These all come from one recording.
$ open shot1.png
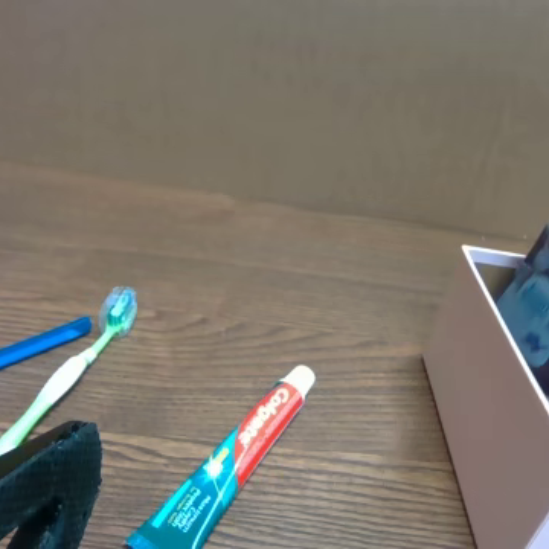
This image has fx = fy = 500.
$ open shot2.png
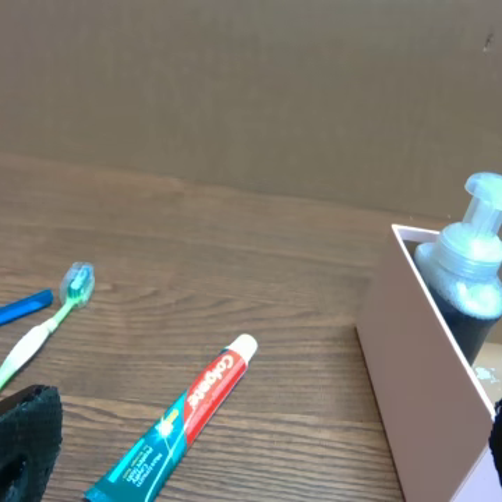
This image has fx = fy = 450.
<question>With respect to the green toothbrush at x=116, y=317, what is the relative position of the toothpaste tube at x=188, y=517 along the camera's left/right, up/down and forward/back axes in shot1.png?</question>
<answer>right by 82 millimeters / down by 89 millimeters / back by 107 millimeters</answer>
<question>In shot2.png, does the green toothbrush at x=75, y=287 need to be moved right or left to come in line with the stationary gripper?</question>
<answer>right</answer>
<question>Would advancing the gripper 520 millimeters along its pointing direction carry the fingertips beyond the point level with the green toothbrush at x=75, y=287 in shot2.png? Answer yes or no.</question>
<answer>yes</answer>
